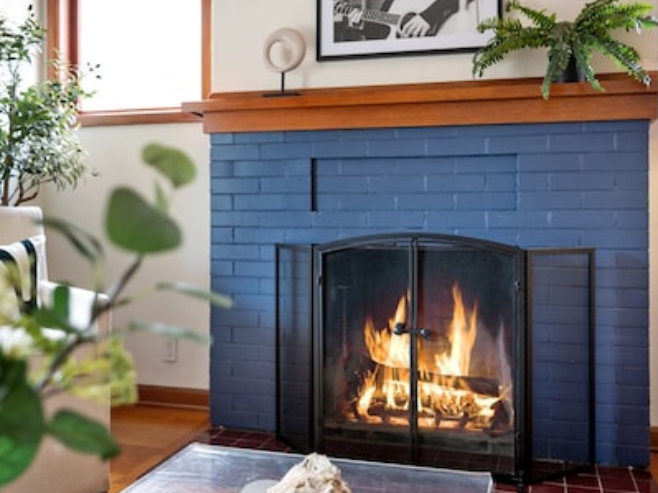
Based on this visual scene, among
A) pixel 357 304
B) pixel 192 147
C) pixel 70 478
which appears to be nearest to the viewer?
pixel 70 478

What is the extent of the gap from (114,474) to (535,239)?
1.71 metres

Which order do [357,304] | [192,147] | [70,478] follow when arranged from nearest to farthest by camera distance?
[70,478], [357,304], [192,147]

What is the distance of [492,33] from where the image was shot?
2.42 m

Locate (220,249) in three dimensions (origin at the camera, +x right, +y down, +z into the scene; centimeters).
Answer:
(-45, 1, 275)

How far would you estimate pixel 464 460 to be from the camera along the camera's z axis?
2321mm

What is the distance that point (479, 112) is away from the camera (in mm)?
2384

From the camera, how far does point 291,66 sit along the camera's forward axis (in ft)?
8.48

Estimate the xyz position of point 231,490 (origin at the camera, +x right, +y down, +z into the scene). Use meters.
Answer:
(-0.21, 0.53, 1.46)

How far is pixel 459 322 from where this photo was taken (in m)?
2.33

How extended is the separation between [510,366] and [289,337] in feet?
2.89

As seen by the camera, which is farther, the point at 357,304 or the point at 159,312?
the point at 159,312

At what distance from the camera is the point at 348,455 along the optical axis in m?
2.45

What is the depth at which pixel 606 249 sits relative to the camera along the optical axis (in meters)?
2.32

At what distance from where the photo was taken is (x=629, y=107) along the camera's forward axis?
225 centimetres

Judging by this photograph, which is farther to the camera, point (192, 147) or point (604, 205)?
point (192, 147)

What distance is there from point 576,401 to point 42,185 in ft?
8.48

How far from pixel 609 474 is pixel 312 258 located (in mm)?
1295

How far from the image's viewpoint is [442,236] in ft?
7.56

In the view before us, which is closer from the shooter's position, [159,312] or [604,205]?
[604,205]

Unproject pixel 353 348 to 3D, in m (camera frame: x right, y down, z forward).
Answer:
(0.09, 0.38, 2.46)

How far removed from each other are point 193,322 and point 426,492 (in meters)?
1.82

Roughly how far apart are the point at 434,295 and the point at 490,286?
200 millimetres
